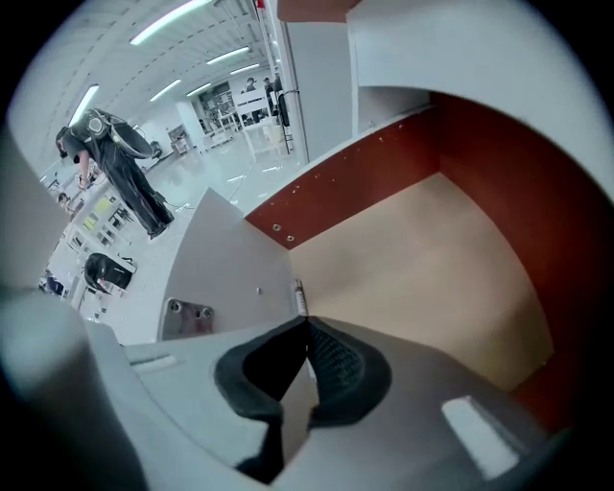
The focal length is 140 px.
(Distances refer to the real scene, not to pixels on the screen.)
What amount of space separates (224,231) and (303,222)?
3.86 inches

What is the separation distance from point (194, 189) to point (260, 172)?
1063mm

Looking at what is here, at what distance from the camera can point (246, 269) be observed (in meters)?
0.143

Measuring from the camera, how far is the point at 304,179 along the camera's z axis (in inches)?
5.83

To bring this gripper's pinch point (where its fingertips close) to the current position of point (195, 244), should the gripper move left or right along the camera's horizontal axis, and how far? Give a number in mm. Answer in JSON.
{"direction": "left", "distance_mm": 90}

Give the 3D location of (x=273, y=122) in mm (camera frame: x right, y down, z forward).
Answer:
(-455, -1514, 1455)

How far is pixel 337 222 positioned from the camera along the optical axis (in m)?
0.200

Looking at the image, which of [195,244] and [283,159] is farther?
[283,159]

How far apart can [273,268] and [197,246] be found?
0.088 metres

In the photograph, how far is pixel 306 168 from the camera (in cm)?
14.5

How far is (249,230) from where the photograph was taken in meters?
0.172

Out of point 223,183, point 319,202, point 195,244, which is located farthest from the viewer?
point 223,183

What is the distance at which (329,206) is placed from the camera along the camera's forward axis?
178 mm

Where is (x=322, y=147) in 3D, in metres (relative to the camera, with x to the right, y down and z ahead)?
(0.076, -0.604, 0.801)

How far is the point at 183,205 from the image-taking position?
1.407 meters

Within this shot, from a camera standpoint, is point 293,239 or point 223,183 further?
point 223,183

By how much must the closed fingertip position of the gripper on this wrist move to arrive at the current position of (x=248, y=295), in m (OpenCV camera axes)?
(-0.055, -0.001, 0.028)

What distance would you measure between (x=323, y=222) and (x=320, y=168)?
75mm

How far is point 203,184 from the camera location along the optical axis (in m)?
1.642

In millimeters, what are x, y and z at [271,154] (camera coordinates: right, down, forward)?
(-533, -1236, 1782)

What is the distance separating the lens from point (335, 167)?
0.466ft

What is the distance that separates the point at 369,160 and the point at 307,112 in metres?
0.794

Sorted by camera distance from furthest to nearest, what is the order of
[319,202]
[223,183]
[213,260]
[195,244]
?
[223,183] > [319,202] > [213,260] > [195,244]

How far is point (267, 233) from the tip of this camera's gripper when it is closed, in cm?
12.2

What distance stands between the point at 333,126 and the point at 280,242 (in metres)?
0.868

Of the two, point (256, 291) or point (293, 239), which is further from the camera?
point (293, 239)
